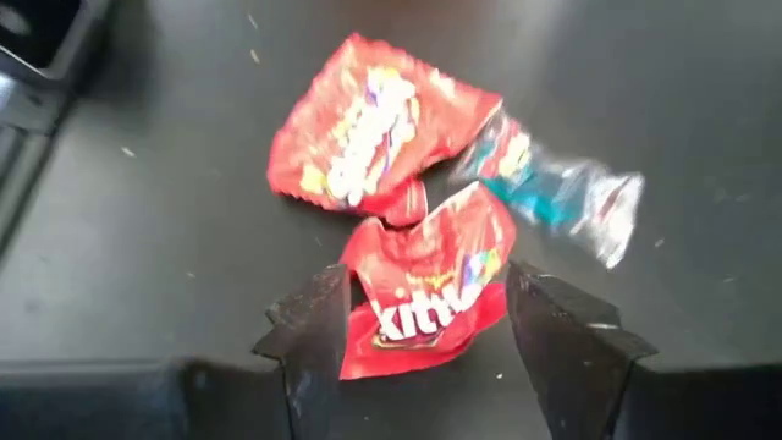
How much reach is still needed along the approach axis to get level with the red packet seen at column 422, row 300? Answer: 1.8 centimetres
